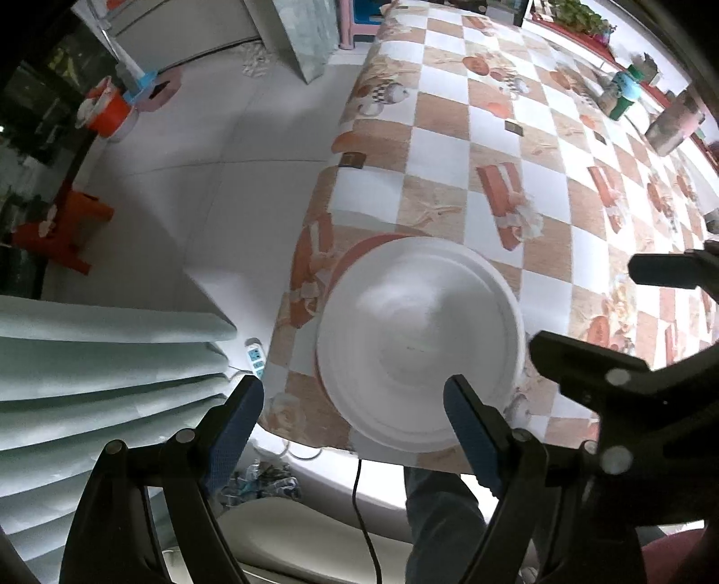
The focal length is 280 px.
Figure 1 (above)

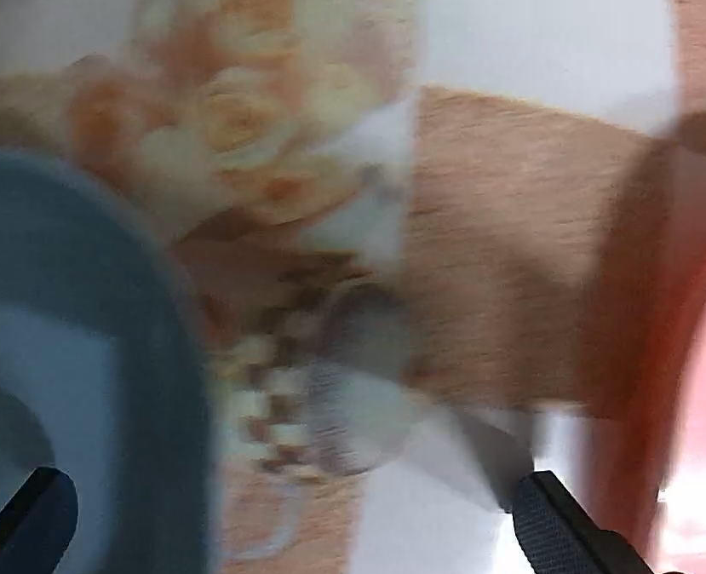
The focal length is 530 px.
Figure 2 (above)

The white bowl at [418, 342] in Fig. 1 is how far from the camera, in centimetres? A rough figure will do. 22 centimetres
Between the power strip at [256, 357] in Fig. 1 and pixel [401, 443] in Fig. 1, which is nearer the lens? pixel [401, 443] in Fig. 1
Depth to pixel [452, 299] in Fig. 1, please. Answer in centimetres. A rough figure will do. 21 centimetres
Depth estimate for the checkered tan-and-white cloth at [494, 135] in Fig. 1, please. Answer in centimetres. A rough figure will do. 24 centimetres
